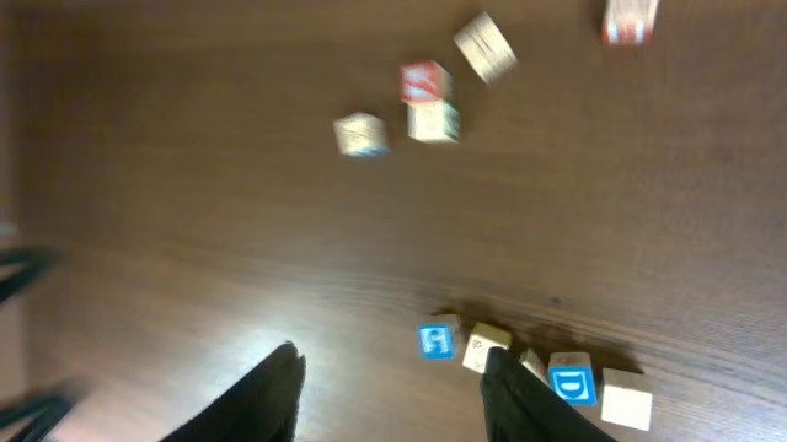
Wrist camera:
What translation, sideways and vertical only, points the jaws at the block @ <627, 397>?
0.172 m right; 0.166 m down
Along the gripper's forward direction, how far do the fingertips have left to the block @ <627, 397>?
about 0.138 m
